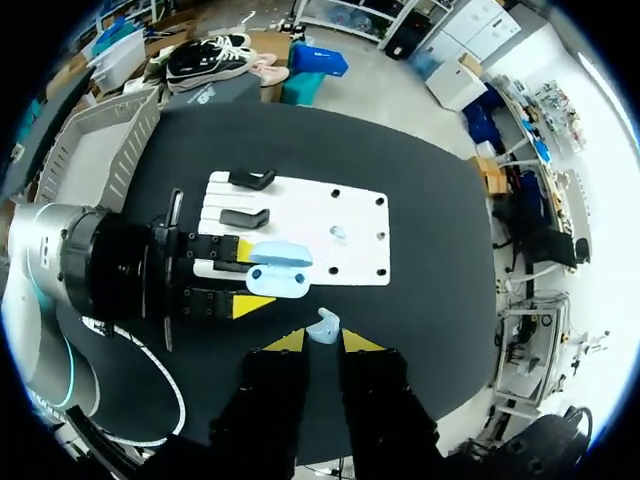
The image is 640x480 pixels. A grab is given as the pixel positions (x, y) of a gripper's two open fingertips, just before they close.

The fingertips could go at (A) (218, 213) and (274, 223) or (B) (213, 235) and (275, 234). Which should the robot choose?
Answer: A

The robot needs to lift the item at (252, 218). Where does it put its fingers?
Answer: [[215, 220], [276, 222]]

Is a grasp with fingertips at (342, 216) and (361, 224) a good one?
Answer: No

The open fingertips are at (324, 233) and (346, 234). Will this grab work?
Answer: Yes

